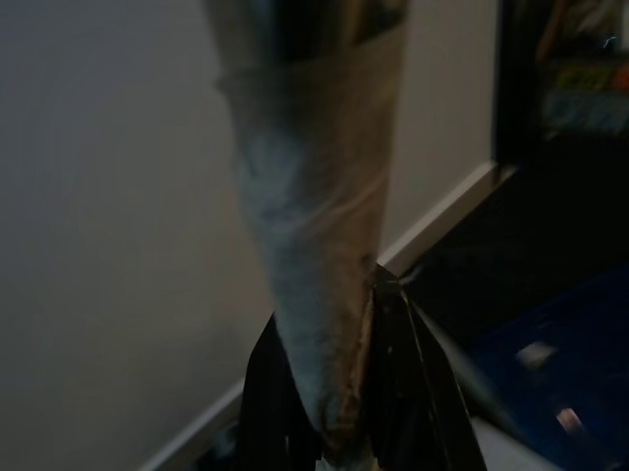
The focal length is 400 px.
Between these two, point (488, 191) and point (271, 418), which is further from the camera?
point (488, 191)

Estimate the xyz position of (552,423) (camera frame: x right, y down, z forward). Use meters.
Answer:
(0.347, 0.283, 0.588)

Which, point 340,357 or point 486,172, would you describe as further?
point 486,172

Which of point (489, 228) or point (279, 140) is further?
point (489, 228)

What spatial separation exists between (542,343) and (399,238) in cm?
28.7

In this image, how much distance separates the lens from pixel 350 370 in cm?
6.6

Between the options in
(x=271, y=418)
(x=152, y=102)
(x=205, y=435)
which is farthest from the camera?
(x=205, y=435)

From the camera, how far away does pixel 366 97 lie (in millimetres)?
78

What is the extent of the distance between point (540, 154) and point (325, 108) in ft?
2.949

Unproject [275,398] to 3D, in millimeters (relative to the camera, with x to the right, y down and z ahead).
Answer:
(-6, 27, 64)

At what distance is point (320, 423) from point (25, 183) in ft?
1.130

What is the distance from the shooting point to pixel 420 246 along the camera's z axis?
2.543ft

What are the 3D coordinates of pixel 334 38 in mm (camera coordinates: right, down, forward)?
(3, -33, 68)

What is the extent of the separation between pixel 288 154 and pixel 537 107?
0.894m

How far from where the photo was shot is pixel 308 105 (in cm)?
6.9

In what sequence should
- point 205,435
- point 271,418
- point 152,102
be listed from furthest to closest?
point 205,435 → point 152,102 → point 271,418

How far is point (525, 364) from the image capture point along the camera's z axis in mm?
641

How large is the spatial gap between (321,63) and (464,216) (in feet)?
2.609

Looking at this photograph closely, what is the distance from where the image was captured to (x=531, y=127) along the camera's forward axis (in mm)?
830

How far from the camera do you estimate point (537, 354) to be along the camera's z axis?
643 millimetres

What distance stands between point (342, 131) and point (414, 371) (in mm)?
43

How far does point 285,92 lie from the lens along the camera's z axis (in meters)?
0.069

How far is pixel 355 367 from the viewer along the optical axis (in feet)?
0.221
